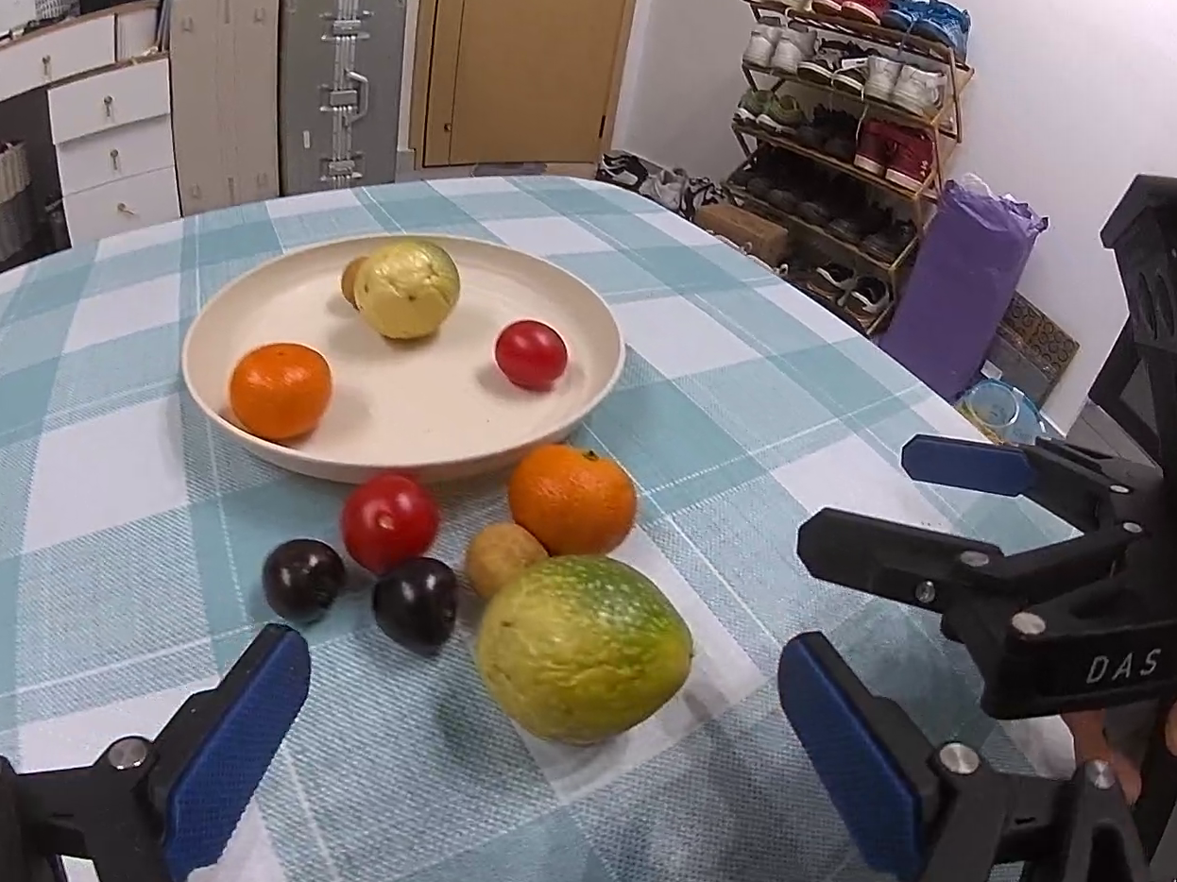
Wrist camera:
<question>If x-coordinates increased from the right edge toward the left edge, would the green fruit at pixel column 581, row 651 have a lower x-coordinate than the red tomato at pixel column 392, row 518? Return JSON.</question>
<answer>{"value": "yes"}</answer>
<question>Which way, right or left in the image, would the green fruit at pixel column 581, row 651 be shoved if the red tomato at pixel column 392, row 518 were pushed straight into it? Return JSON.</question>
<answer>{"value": "right"}</answer>
